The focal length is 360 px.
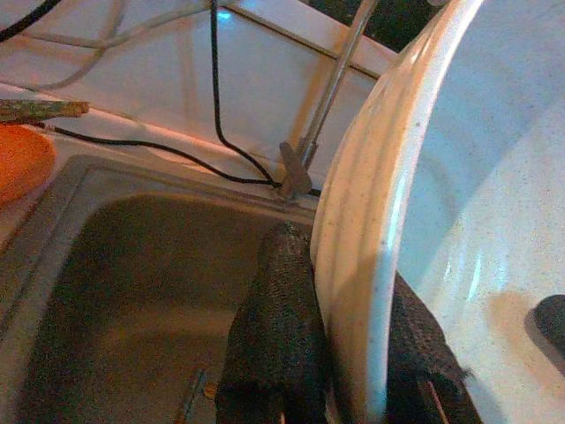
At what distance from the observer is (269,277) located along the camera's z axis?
7.0 centimetres

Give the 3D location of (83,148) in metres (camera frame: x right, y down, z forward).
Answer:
(-0.226, -0.073, 0.398)

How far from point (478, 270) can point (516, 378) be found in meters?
0.04

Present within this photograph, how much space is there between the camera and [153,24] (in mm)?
385

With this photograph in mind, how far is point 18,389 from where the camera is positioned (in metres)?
0.16

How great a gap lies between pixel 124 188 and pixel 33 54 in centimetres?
17.6

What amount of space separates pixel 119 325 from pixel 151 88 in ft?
0.91

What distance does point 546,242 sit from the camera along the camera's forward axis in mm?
151

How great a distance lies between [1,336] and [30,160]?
0.18m

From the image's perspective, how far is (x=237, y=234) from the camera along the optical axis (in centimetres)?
44.4

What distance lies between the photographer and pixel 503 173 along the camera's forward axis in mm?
142

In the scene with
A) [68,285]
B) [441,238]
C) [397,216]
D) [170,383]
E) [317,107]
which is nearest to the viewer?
[397,216]

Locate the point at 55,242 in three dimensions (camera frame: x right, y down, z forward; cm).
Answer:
(-16.5, 2.0, 25.5)

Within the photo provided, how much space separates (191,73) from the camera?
43.0 centimetres

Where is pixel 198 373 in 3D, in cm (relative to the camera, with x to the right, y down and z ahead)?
(-10.1, 18.5, 41.5)

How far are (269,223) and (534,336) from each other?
33.2 cm

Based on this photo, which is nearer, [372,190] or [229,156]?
[372,190]

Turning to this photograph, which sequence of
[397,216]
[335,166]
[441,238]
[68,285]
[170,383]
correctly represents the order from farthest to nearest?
[170,383] → [68,285] → [441,238] → [335,166] → [397,216]

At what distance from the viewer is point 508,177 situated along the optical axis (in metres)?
0.14

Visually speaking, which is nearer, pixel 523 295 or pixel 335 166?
pixel 335 166

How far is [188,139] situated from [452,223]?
0.39m

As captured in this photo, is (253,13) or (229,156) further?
(229,156)

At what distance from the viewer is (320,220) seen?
0.08 m
